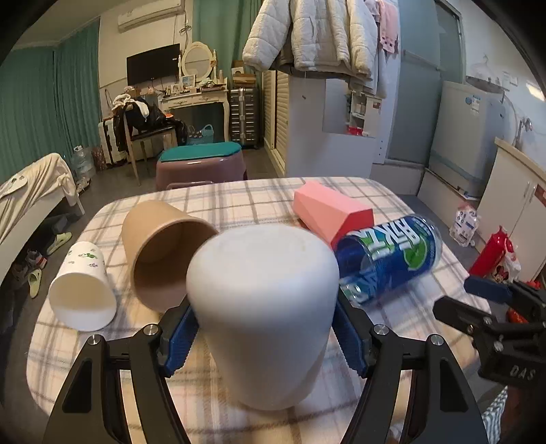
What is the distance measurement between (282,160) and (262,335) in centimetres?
160.4

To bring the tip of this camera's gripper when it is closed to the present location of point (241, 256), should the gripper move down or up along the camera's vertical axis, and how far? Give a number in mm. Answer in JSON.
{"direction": "up", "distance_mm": 26}

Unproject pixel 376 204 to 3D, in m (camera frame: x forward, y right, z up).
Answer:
(0.322, 0.191, 0.051)

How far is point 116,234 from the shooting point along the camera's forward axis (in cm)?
26.0

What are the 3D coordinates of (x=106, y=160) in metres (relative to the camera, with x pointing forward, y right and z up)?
(2.007, -2.030, 0.948)

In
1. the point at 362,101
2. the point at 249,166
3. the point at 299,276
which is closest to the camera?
the point at 299,276

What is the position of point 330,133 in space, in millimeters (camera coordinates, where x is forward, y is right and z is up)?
(1105, 392, 598)

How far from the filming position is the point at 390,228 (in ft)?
0.544

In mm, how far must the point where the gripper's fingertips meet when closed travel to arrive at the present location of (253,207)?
196

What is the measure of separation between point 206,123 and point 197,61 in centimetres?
82.8

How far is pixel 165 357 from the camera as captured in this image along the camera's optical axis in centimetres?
6.3

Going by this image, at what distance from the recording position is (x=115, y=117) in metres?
1.214

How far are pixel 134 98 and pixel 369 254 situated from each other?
2.079m

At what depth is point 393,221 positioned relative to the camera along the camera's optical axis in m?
0.174

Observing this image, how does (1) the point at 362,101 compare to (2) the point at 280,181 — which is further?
(1) the point at 362,101

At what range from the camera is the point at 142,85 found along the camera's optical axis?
1.792 meters

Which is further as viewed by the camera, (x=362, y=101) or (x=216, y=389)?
(x=362, y=101)

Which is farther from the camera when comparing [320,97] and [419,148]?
[419,148]

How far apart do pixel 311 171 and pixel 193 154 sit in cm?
78.9

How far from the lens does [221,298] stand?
7.1cm

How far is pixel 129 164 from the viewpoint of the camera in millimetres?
2094

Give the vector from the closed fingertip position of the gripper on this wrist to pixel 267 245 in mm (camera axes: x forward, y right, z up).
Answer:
(-41, 1, 30)

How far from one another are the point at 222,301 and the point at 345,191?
1.121ft

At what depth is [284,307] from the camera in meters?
0.069

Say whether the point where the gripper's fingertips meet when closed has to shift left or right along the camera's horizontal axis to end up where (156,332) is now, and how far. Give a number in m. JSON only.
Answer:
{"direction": "left", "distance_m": 0.044}

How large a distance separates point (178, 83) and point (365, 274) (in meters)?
2.701

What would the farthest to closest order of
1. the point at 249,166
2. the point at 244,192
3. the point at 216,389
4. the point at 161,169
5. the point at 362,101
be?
the point at 249,166 → the point at 362,101 → the point at 161,169 → the point at 244,192 → the point at 216,389
